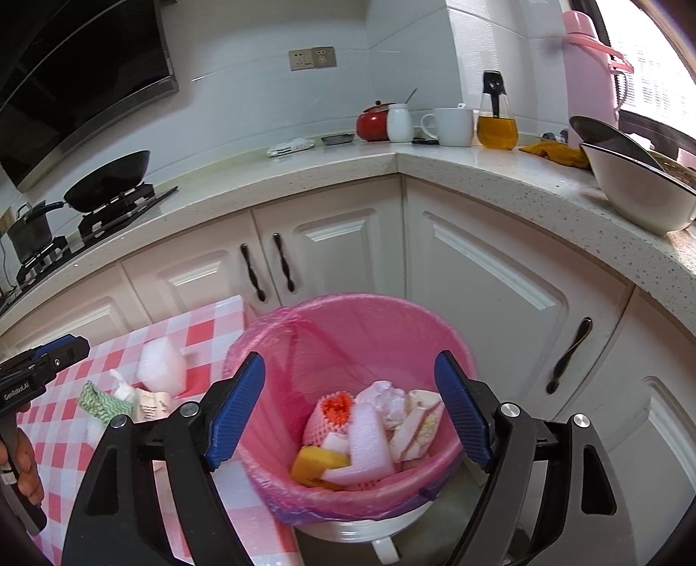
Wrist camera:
**Question:** How do the spot at pixel <295, 411> and the pink-lined trash bin at <279, 479> compare, which is closer to the camera? Use a full sentence.
**Answer:** Of the spot at pixel <295, 411> and the pink-lined trash bin at <279, 479>, the lower depth value goes to the pink-lined trash bin at <279, 479>.

**Question:** Check if the spot at pixel <203, 323> is closer to camera than the spot at pixel <424, 479>. Write 1 for yes and 0 for no.
**Answer:** 0

**Question:** How far back is the spot at pixel <333, 90> relative to the spot at pixel <296, 425>, as seen by the camera in m? Use a full sentence.
**Answer:** In this image, the spot at pixel <333, 90> is behind the spot at pixel <296, 425> by roughly 0.475 meters.

**Question:** distance camera the spot at pixel <222, 321>
Give it in m. Use a full sentence.
**Answer:** The spot at pixel <222, 321> appears at a camera distance of 0.430 meters.

**Question:** Give me the direct distance from the spot at pixel <295, 411> to the pink-lined trash bin at <279, 479>. Give it in m. Use a full sentence.
**Answer:** The spot at pixel <295, 411> and the pink-lined trash bin at <279, 479> sit about 0.195 meters from each other.

